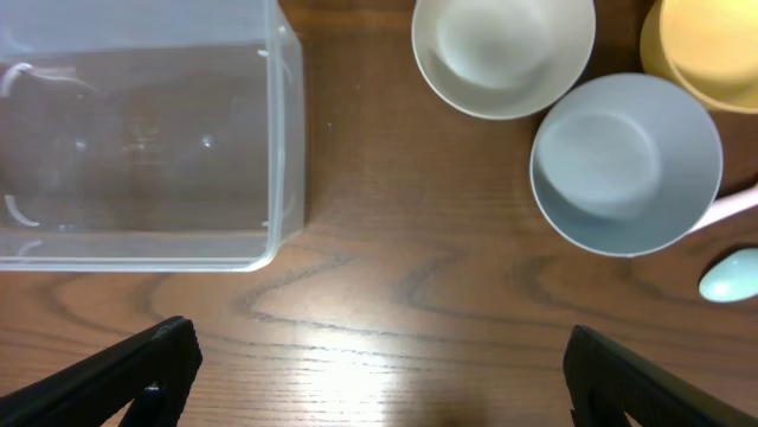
In which vertical direction within the image would the gripper move toward the yellow bowl at 699,43?
Options: down | up
=> up
To land on the container at 154,123, should the yellow bowl at 699,43 move up or down on screen?
Options: up | down
=> down
To get the container at 154,123 over to the yellow bowl at 699,43, would it have to go right or left in the image?
Options: left | right
=> right
